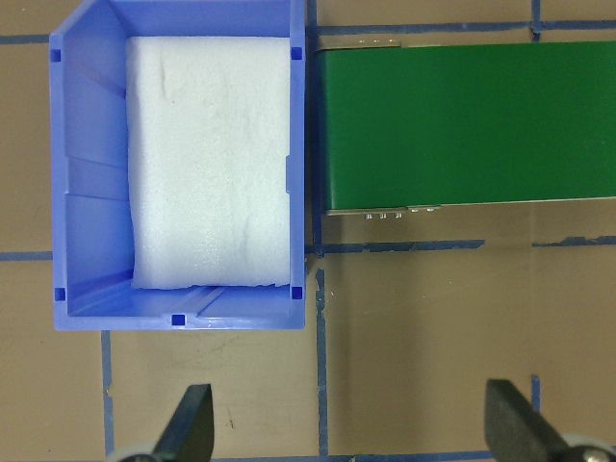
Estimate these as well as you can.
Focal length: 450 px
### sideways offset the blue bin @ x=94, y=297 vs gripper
Left: 20.6 centimetres

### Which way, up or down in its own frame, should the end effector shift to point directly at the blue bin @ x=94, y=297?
Down

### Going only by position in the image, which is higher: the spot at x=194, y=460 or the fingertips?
The fingertips

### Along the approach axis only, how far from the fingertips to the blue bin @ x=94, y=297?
23.4 centimetres

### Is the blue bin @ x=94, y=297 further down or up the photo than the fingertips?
Up

